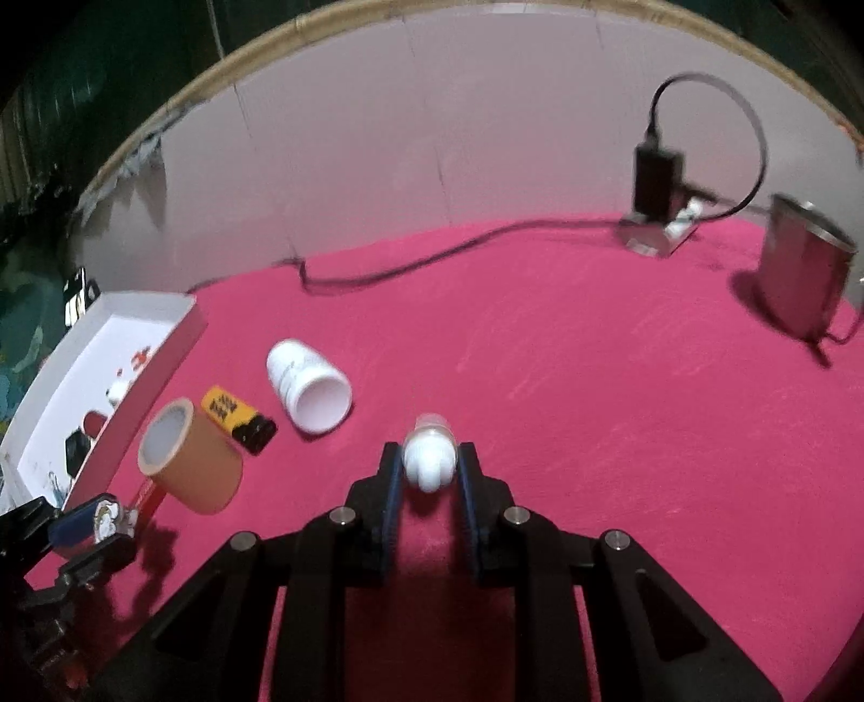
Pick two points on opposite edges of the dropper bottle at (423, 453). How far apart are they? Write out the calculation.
Actual size ≈ 1.9 cm
Endpoints: (402, 454), (456, 452)
Size in the image = sqrt((456 - 402)^2 + (454 - 452)^2) = 54 px
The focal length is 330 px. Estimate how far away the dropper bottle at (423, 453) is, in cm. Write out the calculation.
Depth = focal length * actual size / size in the image = 330 * 1.9 / 54 = 11.6 cm
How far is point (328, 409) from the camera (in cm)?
16.8
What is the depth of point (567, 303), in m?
0.21
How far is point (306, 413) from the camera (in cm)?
16.0
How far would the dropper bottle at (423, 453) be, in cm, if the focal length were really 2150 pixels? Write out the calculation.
Depth = focal length * actual size / size in the image = 2150 * 1.9 / 54 = 75.6 cm
